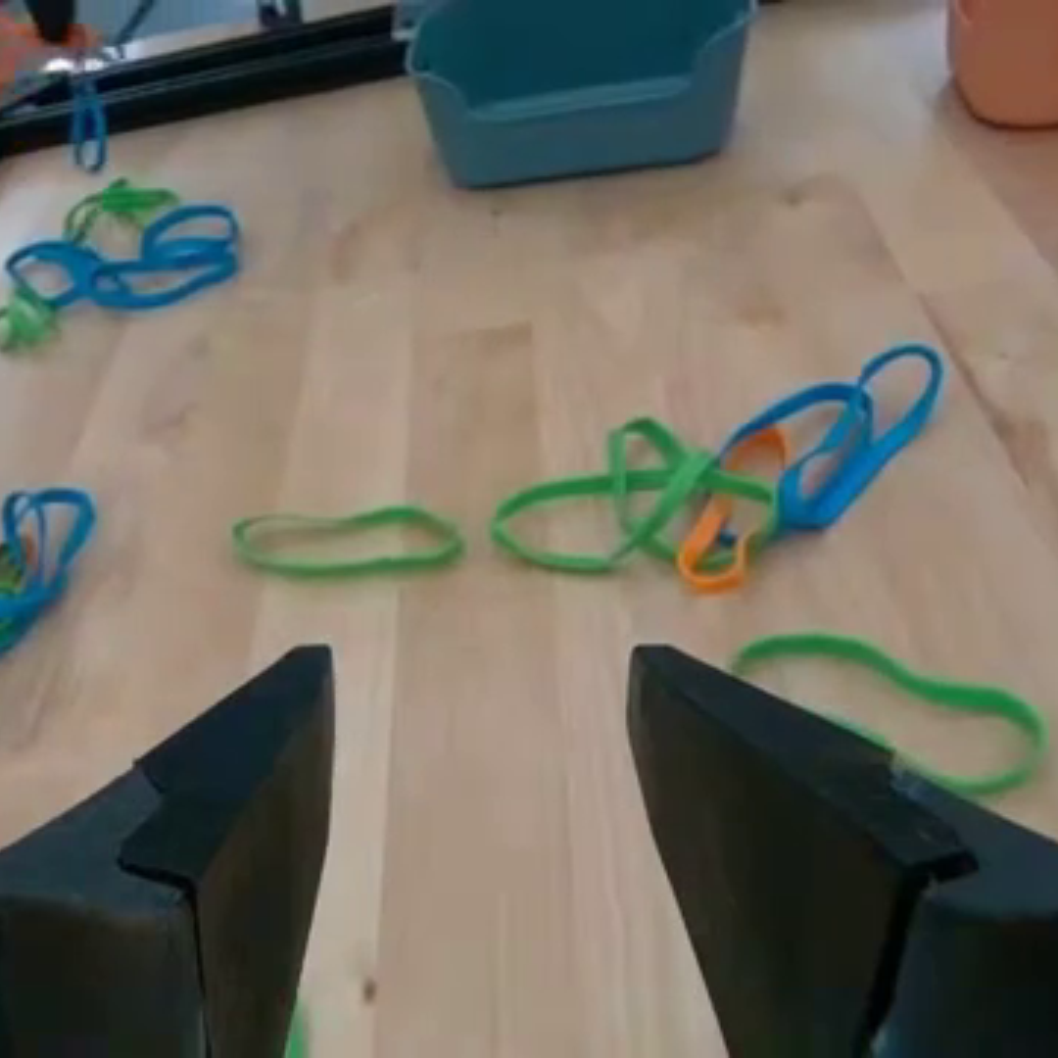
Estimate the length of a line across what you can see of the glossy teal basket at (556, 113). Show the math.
Physical span ≈ 13.9 cm
Edge pixels: (421, 94), (736, 94)
Span in the image = 736 − 421 = 315 px
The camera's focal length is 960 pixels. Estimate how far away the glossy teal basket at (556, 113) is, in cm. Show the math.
Distance from the camera = focal length × physical span ÷ span in the image = 960 × 13.9 ÷ 315 = 42.4 cm
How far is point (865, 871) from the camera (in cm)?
6.4
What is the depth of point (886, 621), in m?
0.255
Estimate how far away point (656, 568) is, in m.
0.285
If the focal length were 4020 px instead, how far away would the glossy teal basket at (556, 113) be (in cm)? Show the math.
Distance from the camera = focal length × physical span ÷ span in the image = 4020 × 13.9 ÷ 315 = 177.4 cm
